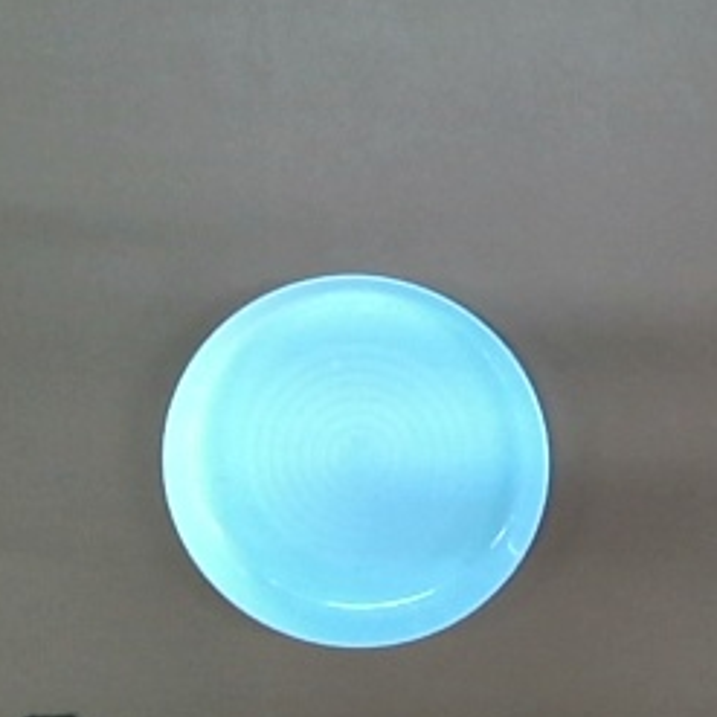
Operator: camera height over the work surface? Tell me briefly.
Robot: It's 21.4 inches up.
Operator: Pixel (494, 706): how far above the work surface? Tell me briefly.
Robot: It's 0.0 inches up.
